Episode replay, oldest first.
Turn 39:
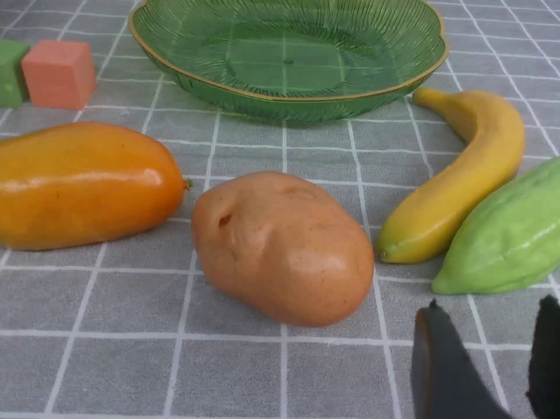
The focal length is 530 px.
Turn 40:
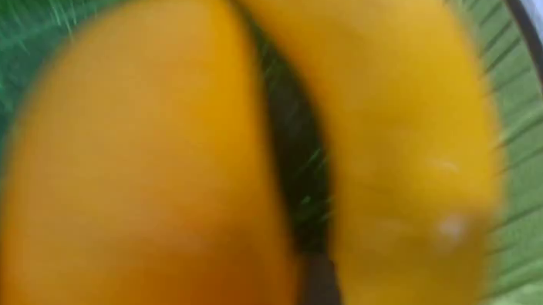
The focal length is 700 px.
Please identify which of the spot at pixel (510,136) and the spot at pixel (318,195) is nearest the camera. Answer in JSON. {"answer": "spot at pixel (510,136)"}
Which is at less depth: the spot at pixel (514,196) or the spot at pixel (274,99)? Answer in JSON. {"answer": "spot at pixel (514,196)"}
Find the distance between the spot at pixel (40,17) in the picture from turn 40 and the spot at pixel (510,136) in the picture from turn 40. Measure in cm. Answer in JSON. {"answer_cm": 13.1}
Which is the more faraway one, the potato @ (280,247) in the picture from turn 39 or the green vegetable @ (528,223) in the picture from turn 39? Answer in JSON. {"answer": "green vegetable"}
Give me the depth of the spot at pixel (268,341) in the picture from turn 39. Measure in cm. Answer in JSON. {"answer_cm": 24.8}
